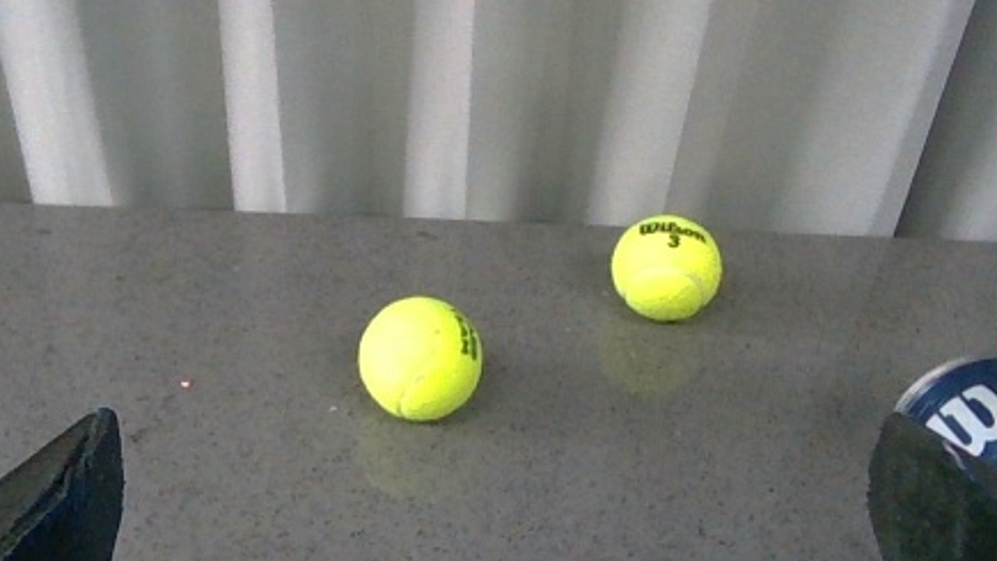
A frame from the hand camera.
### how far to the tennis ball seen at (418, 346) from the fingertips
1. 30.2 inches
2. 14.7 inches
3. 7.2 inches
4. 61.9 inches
2.

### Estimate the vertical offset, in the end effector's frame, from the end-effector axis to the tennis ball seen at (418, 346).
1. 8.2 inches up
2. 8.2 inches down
2.

